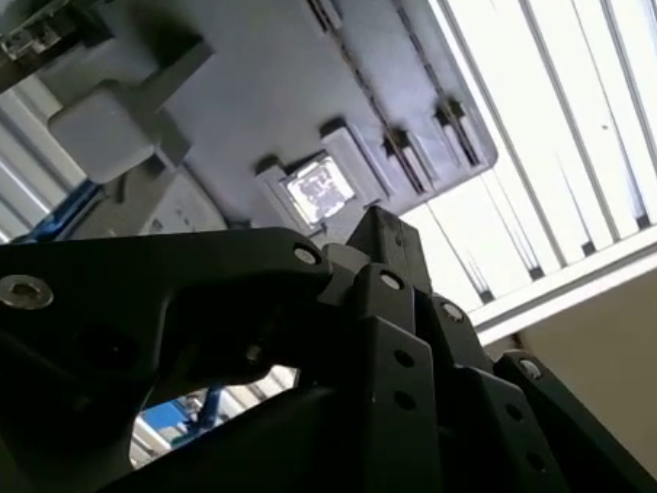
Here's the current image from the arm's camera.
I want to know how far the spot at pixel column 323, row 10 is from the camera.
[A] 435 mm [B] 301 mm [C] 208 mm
[B] 301 mm
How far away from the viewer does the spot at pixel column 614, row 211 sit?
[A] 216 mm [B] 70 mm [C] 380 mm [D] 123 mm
[C] 380 mm
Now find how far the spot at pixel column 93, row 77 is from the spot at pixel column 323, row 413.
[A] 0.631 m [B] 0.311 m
[B] 0.311 m
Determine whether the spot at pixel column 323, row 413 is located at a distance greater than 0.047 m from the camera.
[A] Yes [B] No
[A] Yes
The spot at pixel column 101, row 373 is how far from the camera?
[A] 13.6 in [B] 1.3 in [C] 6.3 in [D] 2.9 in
[D] 2.9 in
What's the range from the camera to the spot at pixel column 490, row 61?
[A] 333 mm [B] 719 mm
[A] 333 mm
